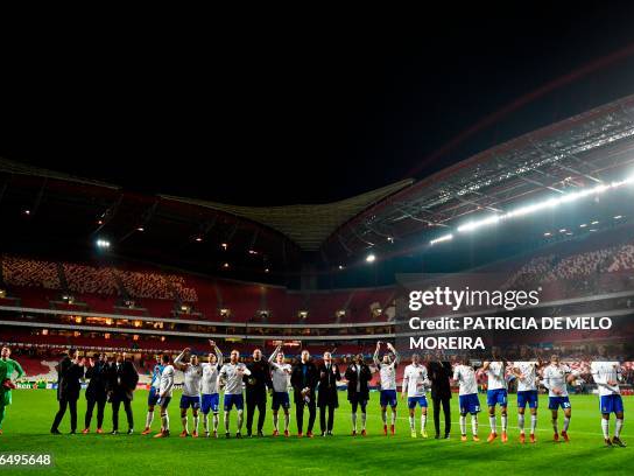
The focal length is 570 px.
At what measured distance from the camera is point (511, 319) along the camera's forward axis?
52.8 metres

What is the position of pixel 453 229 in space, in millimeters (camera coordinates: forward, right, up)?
(55161, 13242, 843)

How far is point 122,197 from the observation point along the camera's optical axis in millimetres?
50397

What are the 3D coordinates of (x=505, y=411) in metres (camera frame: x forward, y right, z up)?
(14.57, 4.82, -4.43)

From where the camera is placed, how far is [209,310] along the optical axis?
244 ft

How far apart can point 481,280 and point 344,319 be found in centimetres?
2155

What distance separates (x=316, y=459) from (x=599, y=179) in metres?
36.5

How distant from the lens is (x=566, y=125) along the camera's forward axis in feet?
103

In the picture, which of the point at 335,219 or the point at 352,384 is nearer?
the point at 352,384

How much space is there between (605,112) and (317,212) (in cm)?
2809

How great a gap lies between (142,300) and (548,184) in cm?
4916

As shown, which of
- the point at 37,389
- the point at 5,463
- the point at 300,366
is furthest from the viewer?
the point at 37,389

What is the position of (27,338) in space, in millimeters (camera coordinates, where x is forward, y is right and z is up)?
(59999, -29894, -10414)

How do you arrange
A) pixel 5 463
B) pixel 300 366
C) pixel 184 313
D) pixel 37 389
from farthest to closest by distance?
1. pixel 184 313
2. pixel 37 389
3. pixel 300 366
4. pixel 5 463

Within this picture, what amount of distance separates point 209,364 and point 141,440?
2.38 metres

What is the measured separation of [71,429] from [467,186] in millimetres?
34189

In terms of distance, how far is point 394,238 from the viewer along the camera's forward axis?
193 ft

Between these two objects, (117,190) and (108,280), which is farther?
(108,280)

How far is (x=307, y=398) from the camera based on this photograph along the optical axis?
1552 cm

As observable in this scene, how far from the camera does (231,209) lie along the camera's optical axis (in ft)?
177

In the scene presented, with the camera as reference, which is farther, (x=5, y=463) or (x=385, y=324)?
(x=385, y=324)

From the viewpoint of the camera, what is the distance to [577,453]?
39.5 feet

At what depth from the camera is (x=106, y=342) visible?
65350 millimetres
